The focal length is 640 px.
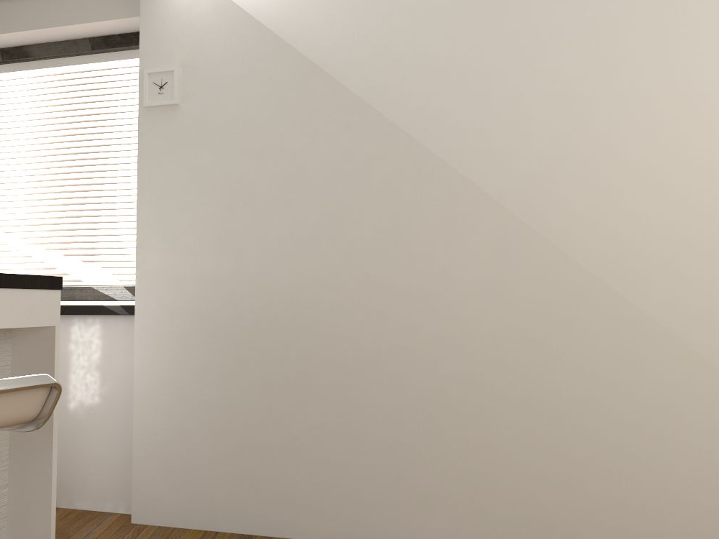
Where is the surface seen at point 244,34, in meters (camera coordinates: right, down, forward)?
(-0.54, -1.09, 2.96)

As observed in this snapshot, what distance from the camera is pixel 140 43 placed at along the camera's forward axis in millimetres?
3093

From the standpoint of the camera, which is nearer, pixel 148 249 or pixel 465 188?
pixel 465 188

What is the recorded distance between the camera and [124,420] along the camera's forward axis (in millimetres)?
3139

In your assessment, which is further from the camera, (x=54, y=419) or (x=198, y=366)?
(x=198, y=366)

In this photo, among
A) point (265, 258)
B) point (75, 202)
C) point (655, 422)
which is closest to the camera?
point (655, 422)

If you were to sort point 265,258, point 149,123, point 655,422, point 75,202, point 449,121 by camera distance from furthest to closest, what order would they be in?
point 75,202 > point 149,123 > point 265,258 > point 449,121 > point 655,422

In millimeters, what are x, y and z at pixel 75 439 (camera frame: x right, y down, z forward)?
(-1429, 854, 3202)

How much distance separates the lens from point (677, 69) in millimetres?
2487

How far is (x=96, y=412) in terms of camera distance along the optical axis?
125 inches

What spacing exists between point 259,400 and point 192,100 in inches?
56.5

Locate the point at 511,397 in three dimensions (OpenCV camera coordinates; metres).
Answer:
(0.62, 0.52, 2.58)

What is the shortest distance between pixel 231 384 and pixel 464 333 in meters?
1.07

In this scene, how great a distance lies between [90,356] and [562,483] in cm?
229

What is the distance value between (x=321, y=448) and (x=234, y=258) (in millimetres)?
932

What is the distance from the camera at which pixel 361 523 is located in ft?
8.88

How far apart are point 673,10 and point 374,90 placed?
1.22 meters

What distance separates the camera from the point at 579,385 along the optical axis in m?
2.52

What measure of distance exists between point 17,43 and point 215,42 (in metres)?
1.38

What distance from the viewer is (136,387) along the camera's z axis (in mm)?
3003

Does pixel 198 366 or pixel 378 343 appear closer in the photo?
pixel 378 343

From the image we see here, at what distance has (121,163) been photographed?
3.42 metres

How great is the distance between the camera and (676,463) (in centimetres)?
242
